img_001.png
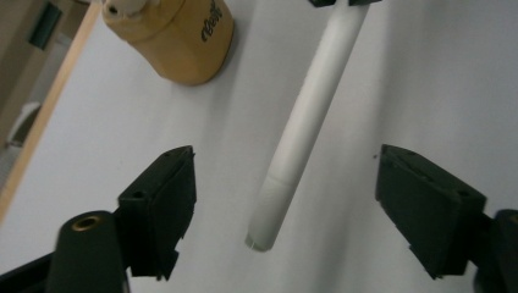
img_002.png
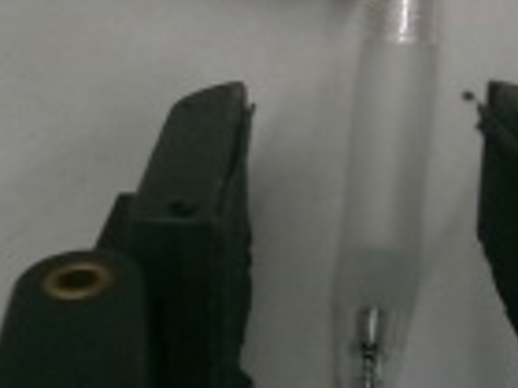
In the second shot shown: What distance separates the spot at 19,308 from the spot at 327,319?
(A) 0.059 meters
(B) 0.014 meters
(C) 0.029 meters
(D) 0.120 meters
(A) 0.059 meters
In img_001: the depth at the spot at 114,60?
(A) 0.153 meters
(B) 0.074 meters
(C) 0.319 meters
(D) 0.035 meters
(C) 0.319 meters
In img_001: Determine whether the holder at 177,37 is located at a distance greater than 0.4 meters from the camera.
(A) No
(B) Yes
(A) No
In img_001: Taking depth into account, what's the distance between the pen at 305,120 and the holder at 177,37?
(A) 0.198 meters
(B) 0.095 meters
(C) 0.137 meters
(C) 0.137 meters
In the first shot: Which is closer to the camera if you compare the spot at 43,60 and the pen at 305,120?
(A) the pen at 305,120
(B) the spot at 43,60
(A) the pen at 305,120
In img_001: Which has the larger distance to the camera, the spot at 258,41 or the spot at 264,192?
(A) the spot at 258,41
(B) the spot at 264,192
(A) the spot at 258,41
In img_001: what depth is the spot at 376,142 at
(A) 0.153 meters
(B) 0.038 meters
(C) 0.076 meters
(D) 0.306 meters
(A) 0.153 meters
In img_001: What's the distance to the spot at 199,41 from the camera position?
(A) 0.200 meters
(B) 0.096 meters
(A) 0.200 meters
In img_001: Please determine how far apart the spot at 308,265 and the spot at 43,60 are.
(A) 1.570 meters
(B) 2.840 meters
(A) 1.570 meters
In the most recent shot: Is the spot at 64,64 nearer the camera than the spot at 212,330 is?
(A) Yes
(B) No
(B) No
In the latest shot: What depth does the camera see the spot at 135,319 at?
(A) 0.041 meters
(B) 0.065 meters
(B) 0.065 meters
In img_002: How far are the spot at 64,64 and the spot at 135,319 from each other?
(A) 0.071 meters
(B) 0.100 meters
(A) 0.071 meters
